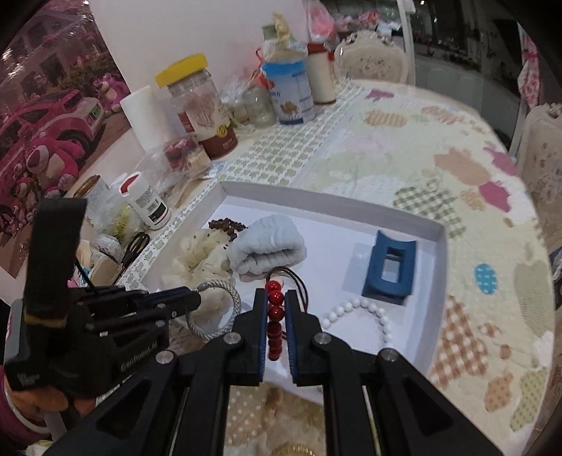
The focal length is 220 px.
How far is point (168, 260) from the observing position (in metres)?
0.28

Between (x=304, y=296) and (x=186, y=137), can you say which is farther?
(x=186, y=137)

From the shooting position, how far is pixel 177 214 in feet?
1.23

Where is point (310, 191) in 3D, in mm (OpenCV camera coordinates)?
(37, -46, 275)

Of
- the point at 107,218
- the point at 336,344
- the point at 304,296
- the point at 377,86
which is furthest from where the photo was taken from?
the point at 377,86

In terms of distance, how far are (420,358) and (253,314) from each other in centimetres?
16.5

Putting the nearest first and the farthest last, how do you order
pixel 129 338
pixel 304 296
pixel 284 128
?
pixel 129 338
pixel 304 296
pixel 284 128

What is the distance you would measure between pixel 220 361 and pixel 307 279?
17.8 cm

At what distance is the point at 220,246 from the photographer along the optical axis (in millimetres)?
256

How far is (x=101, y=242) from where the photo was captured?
1.033 ft

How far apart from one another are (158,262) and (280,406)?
239 mm

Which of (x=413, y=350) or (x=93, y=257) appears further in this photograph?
(x=93, y=257)

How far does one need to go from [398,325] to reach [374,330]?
0.03 meters

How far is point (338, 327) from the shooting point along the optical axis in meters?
0.19

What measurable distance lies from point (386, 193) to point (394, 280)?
0.457 ft

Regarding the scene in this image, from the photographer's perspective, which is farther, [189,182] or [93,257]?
[189,182]

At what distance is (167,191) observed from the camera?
0.40 meters

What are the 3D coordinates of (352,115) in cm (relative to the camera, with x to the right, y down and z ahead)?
(18.1, -28.3, 47.5)

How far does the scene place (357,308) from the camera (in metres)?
0.20

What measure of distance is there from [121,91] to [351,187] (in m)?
0.54

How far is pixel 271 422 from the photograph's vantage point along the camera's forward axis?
5.55 inches

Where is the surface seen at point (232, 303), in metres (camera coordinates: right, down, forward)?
(-0.055, 0.085, 0.232)

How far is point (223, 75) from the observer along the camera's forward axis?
0.56m
